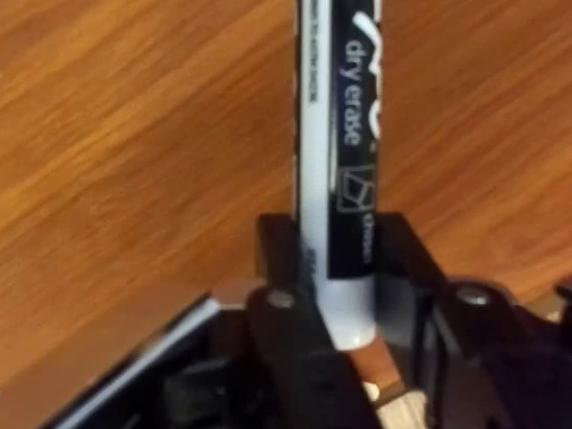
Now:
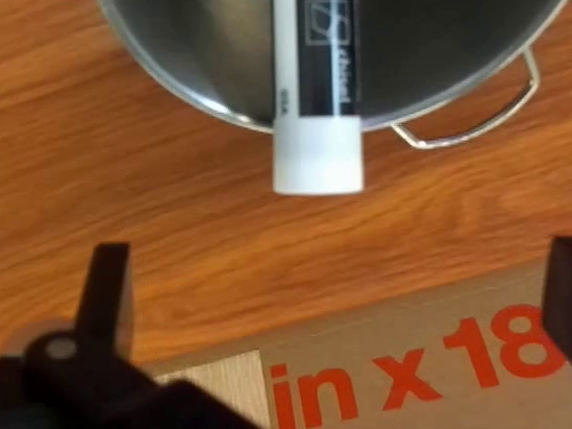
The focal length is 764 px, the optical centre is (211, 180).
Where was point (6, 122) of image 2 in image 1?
hidden
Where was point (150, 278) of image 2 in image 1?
[486, 202]
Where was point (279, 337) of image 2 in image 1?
out of view
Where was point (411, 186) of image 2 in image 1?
out of view
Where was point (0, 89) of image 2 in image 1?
out of view
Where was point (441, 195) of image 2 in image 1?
out of view
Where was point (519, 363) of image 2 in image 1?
out of view
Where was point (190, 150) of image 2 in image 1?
[520, 22]
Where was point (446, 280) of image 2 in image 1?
out of view
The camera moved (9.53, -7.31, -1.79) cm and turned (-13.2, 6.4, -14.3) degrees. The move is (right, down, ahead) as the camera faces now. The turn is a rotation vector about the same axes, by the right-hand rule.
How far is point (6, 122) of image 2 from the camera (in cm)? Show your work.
In image 1: hidden, so can't triangulate
Estimated depth ≈ 24.7 cm
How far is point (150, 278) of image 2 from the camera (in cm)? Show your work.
In image 1: (486, 202)
Lens distortion: small
Without the rotation = (486, 202) rotated by (13.2, -6.4, 14.3) degrees = (404, 84)
Parallax in x = 404 - 150 = 254 px
Pixels from centre = 404 - 211 = 193 px
Depth = (focal length × move right - pixels from centre × move ahead) / parallax = (764 × 9.53 - 193 × (-1.79)) / 254 = (7280.92 - (-345.47)) / 254 = 7626.39 / 254 = 30.0 cm
